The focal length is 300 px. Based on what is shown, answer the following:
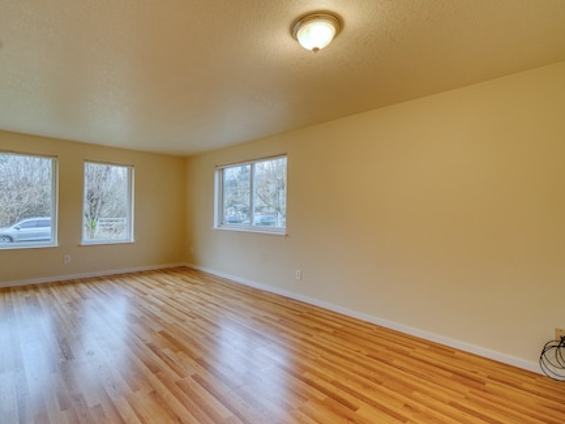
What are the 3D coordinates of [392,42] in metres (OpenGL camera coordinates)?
(0.72, 1.14, -2.11)

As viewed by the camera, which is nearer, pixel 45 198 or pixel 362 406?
pixel 362 406

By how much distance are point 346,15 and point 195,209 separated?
16.2ft

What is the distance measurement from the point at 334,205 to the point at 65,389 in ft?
10.1

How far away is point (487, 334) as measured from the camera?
2784mm

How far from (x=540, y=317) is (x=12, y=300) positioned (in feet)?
18.3

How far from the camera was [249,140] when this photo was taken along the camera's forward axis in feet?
16.0

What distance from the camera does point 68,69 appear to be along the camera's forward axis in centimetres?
232

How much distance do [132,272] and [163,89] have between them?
3971 millimetres

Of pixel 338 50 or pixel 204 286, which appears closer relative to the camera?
pixel 338 50

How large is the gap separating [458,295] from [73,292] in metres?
4.71

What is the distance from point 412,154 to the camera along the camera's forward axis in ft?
10.5

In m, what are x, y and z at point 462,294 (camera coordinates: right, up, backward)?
(1.58, -0.73, -2.91)

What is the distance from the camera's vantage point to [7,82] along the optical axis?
2.53 m

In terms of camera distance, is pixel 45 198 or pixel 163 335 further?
pixel 45 198

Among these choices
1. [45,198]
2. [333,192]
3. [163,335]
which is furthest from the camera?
[45,198]

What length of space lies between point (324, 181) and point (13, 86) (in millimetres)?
3417

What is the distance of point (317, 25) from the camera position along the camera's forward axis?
182cm

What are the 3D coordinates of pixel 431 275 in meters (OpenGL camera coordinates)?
(1.40, -0.61, -3.09)

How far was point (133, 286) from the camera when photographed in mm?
4547

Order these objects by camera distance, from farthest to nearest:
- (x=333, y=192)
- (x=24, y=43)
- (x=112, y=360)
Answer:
(x=333, y=192), (x=112, y=360), (x=24, y=43)

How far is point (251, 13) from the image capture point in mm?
1749

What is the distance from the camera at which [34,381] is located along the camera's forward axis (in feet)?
6.50
